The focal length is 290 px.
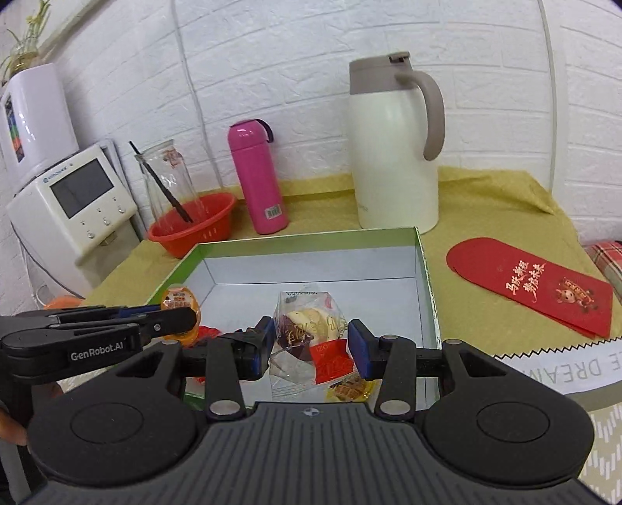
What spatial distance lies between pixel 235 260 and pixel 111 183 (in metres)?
0.504

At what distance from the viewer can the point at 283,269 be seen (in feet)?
1.173

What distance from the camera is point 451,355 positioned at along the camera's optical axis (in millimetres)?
78

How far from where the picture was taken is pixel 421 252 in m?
0.263

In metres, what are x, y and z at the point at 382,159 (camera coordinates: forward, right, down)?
(0.365, 0.093, -0.124)

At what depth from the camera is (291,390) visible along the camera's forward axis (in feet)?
0.406

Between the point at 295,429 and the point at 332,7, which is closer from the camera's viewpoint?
the point at 295,429

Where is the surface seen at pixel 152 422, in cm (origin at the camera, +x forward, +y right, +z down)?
(4.6, -3.3, 3.5)

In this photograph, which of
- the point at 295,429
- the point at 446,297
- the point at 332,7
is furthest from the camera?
the point at 332,7

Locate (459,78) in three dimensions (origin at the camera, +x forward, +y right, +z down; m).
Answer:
(0.364, 0.238, -0.282)

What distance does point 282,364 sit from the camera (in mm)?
126

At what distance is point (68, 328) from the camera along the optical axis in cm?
11.8

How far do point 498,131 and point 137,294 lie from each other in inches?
26.62

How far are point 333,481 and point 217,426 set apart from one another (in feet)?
0.085

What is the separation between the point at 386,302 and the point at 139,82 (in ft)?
2.179

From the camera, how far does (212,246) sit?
36.3cm

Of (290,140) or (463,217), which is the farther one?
(290,140)

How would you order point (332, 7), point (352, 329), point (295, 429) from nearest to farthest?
point (295, 429) < point (352, 329) < point (332, 7)

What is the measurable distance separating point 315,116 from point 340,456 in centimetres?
50.4

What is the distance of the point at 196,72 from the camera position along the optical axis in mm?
455

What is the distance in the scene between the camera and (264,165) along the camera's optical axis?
459 mm

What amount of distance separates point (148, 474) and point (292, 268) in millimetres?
322

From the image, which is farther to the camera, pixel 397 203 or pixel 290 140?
pixel 290 140
